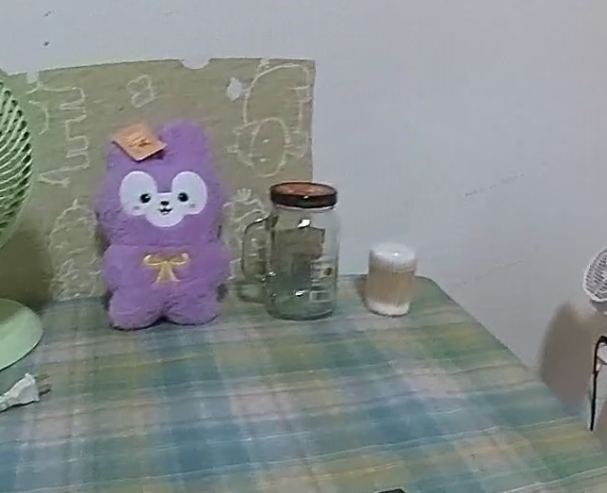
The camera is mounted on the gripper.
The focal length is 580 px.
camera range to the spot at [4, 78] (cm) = 43
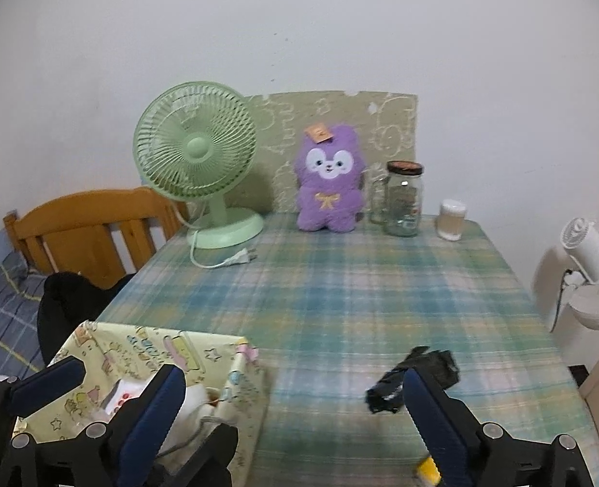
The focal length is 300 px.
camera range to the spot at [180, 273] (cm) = 51
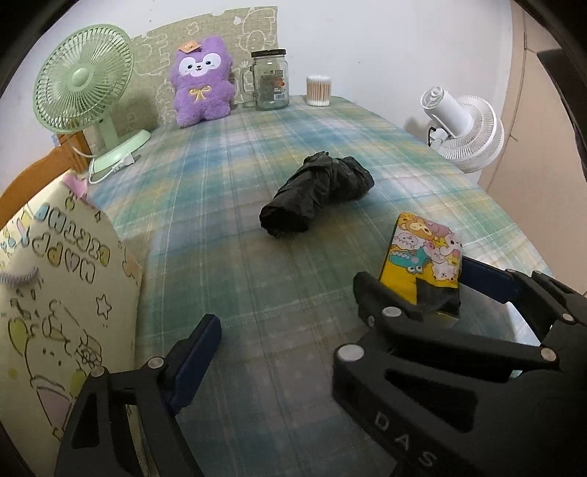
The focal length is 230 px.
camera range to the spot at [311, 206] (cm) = 15
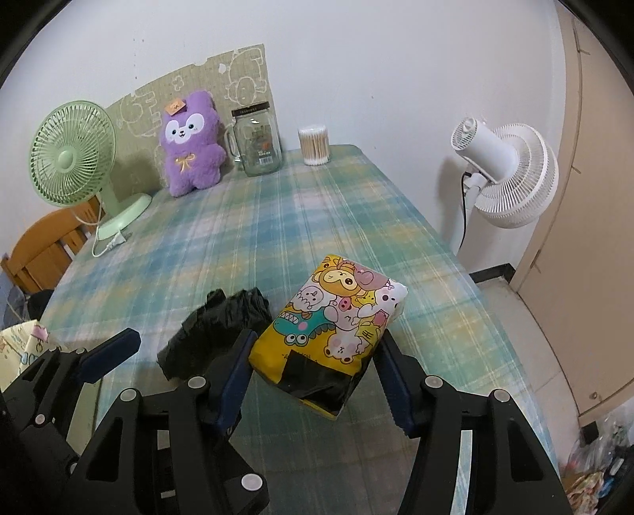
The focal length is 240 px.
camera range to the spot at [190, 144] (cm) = 38
